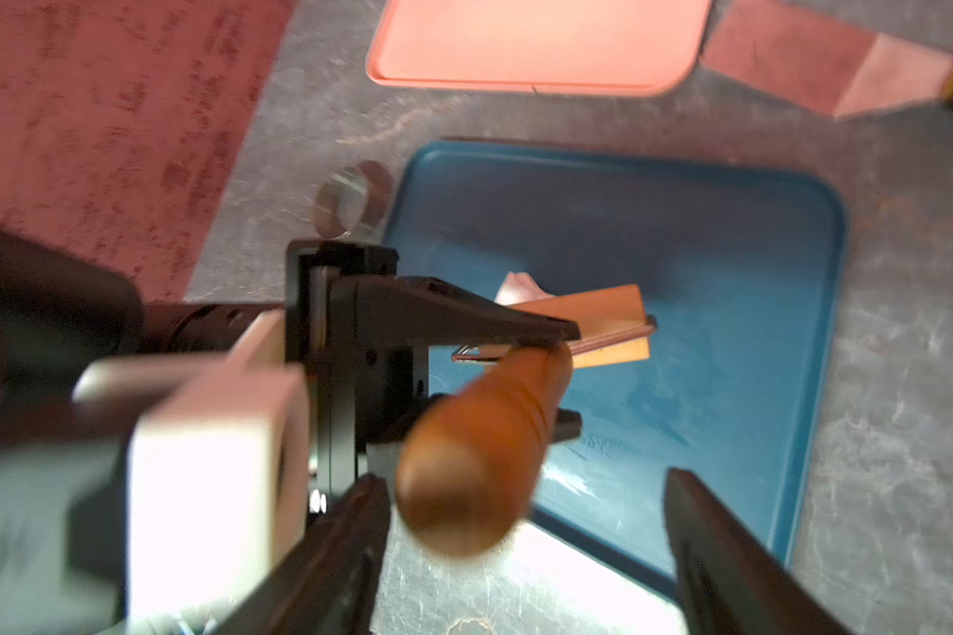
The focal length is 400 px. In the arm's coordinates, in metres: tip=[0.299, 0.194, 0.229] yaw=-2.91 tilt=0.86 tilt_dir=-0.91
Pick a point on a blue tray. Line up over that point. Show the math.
Blue tray: at (730, 257)
Spot straight below the gripper: (523, 497)
Gap right in the image ~ 0.059 m
Gap up in the image ~ 0.110 m
Image right, in the arm's axes = (cos(yaw), sin(yaw)) = (cos(-2.91), sin(-2.91)) = (-0.973, -0.230)
Image up, in the arm's axes = (-sin(yaw), cos(yaw)) = (0.230, -0.973)
Move = gap right * image right + gap up * image up = 0.059 * (-0.973, -0.230) + 0.110 * (0.230, -0.973) = (-0.032, -0.121) m
Goal = tip + move = (0.299, 0.194) + (-0.032, -0.121) = (0.267, 0.073) m
Distance to move = sqrt((-0.032)**2 + (-0.121)**2) = 0.125 m
Lined up before the move (within 0.02 m)? 0.125 >= 0.02, so no
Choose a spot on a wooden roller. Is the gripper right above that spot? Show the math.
Wooden roller: at (482, 456)
Spot straight below the gripper: (523, 497)
Gap right in the image ~ -0.001 m
Gap up in the image ~ 0.010 m
Image right, in the arm's axes = (cos(yaw), sin(yaw)) = (cos(-2.91), sin(-2.91)) = (-0.973, -0.230)
Image up, in the arm's axes = (-sin(yaw), cos(yaw)) = (0.230, -0.973)
Move = gap right * image right + gap up * image up = -0.001 * (-0.973, -0.230) + 0.010 * (0.230, -0.973) = (0.003, -0.010) m
Goal = tip + move = (0.299, 0.194) + (0.003, -0.010) = (0.302, 0.184) m
Distance to move = sqrt(0.003**2 + (-0.010)**2) = 0.010 m
Lined up (within 0.02 m)? 0.010 < 0.02, so yes
